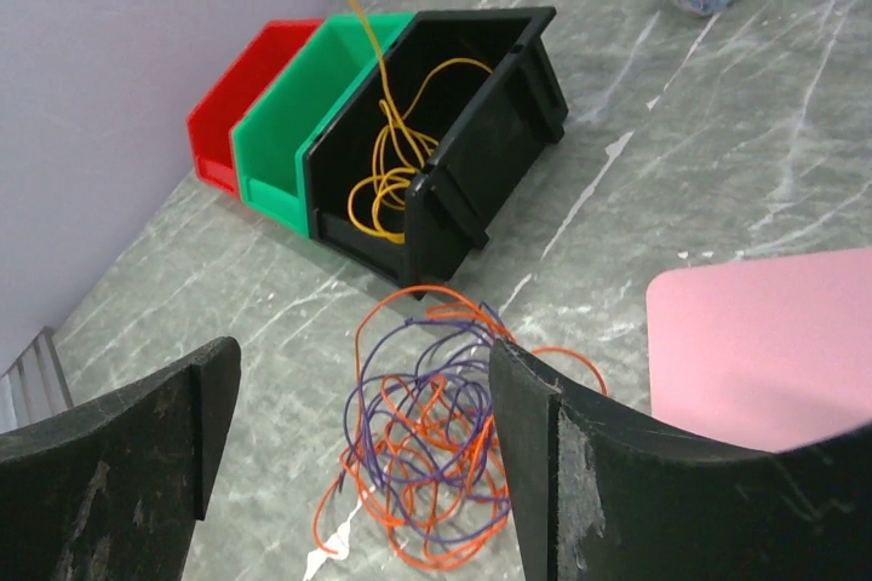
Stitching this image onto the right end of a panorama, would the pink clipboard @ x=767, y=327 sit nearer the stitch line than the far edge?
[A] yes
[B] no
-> [B]
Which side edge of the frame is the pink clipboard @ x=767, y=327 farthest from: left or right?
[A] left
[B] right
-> [A]
